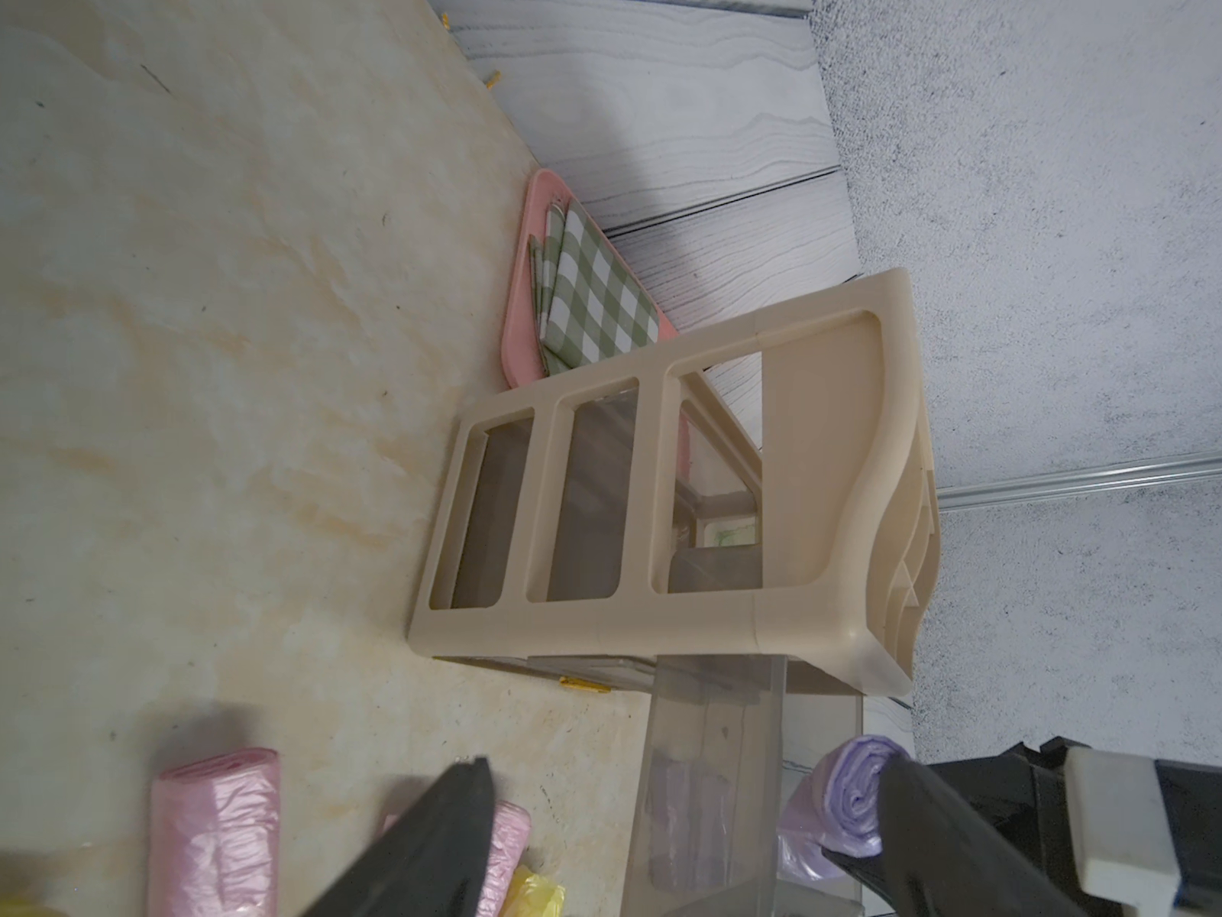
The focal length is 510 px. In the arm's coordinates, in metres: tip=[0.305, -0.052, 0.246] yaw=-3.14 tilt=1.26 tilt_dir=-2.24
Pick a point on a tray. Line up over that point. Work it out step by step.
Tray: pixel (525, 316)
Spot straight below the gripper: (126, 735)
Offset right in the image ≈ 0.160 m
Offset up in the image ≈ 0.286 m
Image right, in the arm's axes = (cos(yaw), sin(yaw)) = (cos(-3.14), sin(-3.14)) = (-1.000, -0.002)
Image up, in the arm's axes = (-sin(yaw), cos(yaw)) = (0.002, -1.000)
Move = offset right · image right + offset up · image up = 0.160 · (-1.000, -0.002) + 0.286 · (0.002, -1.000) = (-0.159, -0.286) m
New position = tip + move = (0.305, -0.052) + (-0.159, -0.286) = (0.146, -0.338) m
Distance to move = √((-0.159)² + (-0.286)²) = 0.327 m
Lined up before the move (within 0.02 m)? 0.327 ≥ 0.02, so no
